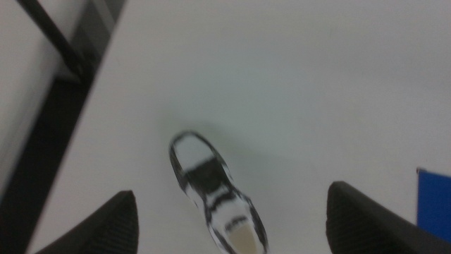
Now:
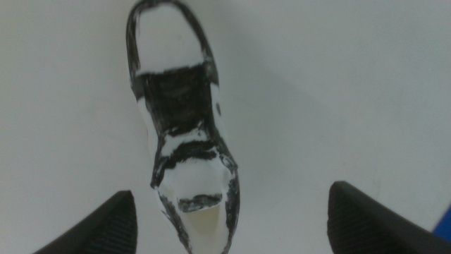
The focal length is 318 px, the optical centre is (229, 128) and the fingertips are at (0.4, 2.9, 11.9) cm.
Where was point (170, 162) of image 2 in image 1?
[213, 208]
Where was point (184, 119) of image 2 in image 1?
[213, 184]
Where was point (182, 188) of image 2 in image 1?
[224, 220]
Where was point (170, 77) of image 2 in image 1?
[200, 167]
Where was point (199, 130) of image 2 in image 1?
[222, 185]
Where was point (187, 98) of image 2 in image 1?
[211, 173]
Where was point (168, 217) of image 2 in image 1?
[221, 245]
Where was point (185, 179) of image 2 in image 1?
[224, 214]
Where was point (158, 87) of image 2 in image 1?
[195, 175]
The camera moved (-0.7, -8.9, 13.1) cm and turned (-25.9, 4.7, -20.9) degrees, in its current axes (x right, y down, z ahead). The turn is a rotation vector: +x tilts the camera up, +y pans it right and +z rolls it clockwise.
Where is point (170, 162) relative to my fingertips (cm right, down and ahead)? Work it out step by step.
In image 1: (213, 208)
Lens distortion: small
Corrected for the turn = (213, 208) rotated by (25.9, -4.7, 20.9) degrees = (186, 49)
Parallax in y = 49 - 162 = -113 px
Pixels from centre = 49 - 128 = -79 px
Depth = (focal length × move down - pixels from centre × move ahead) / parallax = (318 × (-8.9) - (-79) × 13.1) / (-113) = (-2830.2 - (-1034.9)) / (-113) = -1795.3 / (-113) = 15.9 cm
Right of the camera = (x - centre x) × depth / focal length = (170 - 229) × 15.9 / 318 = -3.0 cm
Down from the camera = (y - centre y) × depth / focal length = (162 - 128) × 15.9 / 318 = 1.7 cm
From the fingertips = (right, down, depth) - fingertips = (-3.0, 1.7, 15.9) - (0.4, 2.9, 11.9) = (-3.4, -1.2, 4.0) cm
Would closing now pinch that exact spot? no
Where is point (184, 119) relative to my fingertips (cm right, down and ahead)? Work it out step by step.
In image 1: (213, 184)
Lens distortion: small
Corrected for the turn = (213, 184) rotated by (25.9, -4.7, 20.9) degrees = (193, 25)
Parallax in y = 25 - 119 = -94 px
Pixels from centre = 25 - 128 = -103 px
Depth = (focal length × move down - pixels from centre × move ahead) / parallax = (318 × (-8.9) - (-103) × 13.1) / (-94) = (-2830.2 - (-1349.3)) / (-94) = -1480.9 / (-94) = 15.8 cm
Right of the camera = (x - centre x) × depth / focal length = (184 - 229) × 15.8 / 318 = -2.2 cm
Down from the camera = (y - centre y) × depth / focal length = (119 - 128) × 15.8 / 318 = -0.4 cm
From the fingertips = (right, down, depth) - fingertips = (-2.2, -0.4, 15.8) - (0.4, 2.9, 11.9) = (-2.6, -3.3, 3.9) cm
Would closing now pinch that exact spot? no
